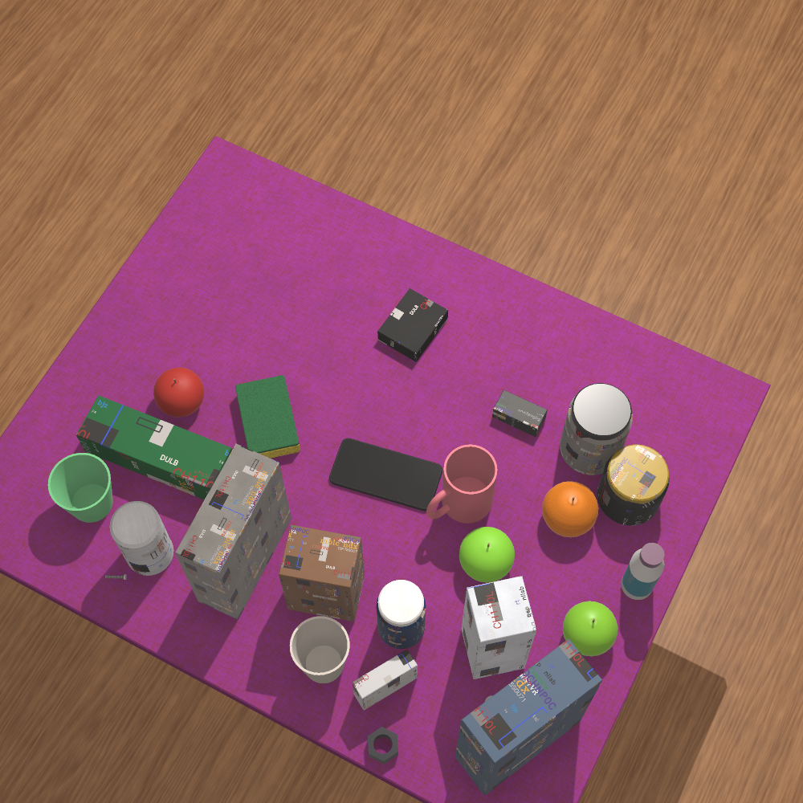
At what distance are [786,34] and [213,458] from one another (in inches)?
73.34

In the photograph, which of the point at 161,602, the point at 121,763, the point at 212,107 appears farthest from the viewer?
the point at 212,107

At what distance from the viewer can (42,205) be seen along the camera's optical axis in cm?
287.8

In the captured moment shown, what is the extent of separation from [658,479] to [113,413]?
759mm

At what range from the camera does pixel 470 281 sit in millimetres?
2073

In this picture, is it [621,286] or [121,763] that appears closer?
[121,763]

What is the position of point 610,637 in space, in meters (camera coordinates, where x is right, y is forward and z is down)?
(0.273, 1.783, 0.309)

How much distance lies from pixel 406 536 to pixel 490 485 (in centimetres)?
16.1

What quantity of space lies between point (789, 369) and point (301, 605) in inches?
51.55

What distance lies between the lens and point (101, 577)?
1876 mm

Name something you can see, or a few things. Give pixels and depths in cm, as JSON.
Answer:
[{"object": "phone", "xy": [385, 474], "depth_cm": 193.1}, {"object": "can", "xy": [141, 538], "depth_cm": 177.2}]

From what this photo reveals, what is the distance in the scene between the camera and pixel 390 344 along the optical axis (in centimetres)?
201.5

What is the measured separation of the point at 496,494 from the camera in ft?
6.320

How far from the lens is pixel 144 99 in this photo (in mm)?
2993

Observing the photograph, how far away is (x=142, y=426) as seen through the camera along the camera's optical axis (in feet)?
6.248

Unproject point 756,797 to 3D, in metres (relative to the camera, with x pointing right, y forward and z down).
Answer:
(0.615, 2.359, 0.685)

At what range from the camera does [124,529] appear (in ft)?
5.829

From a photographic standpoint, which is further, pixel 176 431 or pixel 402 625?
pixel 176 431
